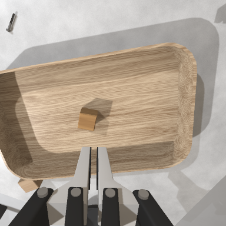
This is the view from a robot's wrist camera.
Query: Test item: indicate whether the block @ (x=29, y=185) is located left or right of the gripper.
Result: Left for the block @ (x=29, y=185).
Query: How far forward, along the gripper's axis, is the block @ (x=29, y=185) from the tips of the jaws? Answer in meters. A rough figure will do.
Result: That'd be 0.13 m.
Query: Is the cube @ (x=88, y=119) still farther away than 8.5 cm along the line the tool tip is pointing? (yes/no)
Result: yes
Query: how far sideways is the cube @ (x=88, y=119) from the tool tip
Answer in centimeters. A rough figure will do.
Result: Maybe 1 cm to the left.
